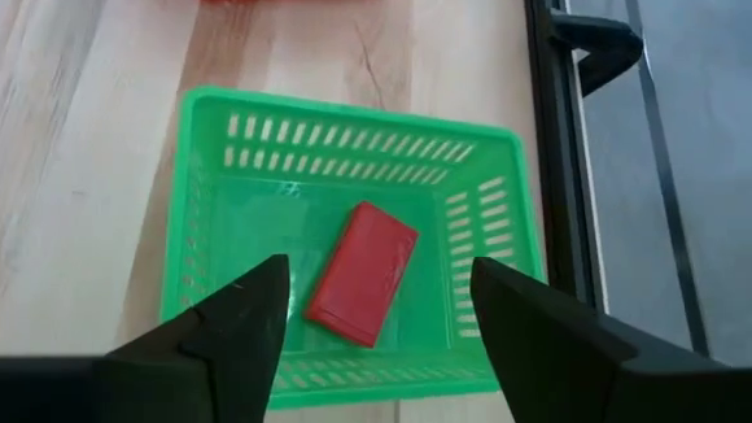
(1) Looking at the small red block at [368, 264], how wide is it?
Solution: Somewhere near 3.5 cm.
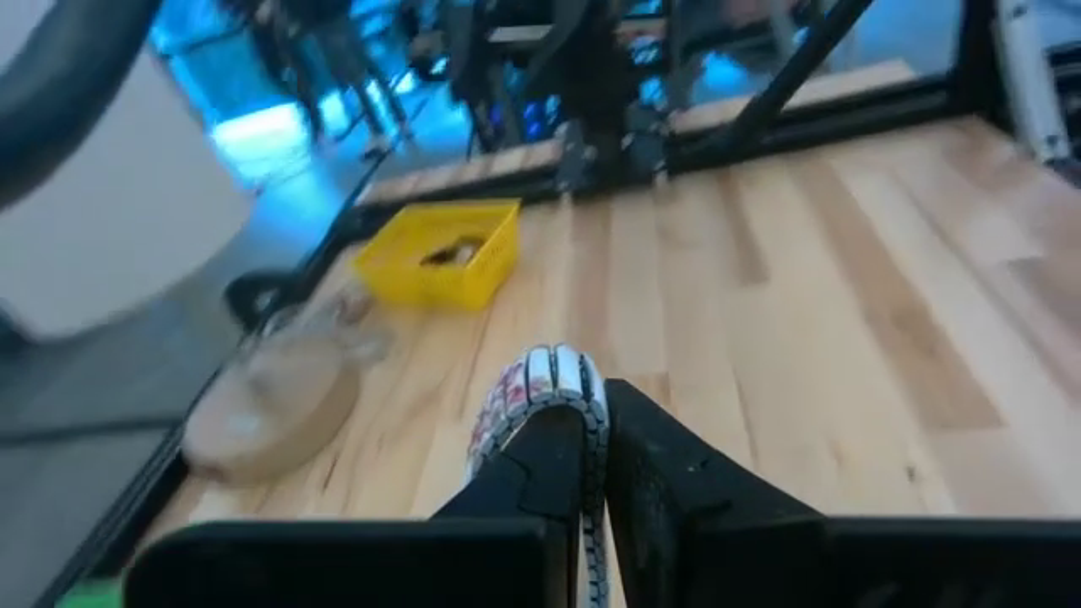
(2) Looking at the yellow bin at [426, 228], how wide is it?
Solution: Somewhere near 16.4 cm.
